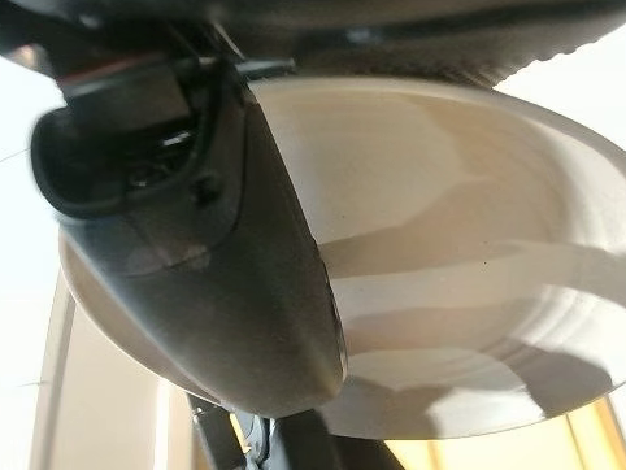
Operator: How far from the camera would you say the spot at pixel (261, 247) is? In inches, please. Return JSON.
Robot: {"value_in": 2.4}
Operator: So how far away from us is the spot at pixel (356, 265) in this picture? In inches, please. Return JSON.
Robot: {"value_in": 5.5}
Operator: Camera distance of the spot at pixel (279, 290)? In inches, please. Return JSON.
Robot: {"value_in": 2.6}
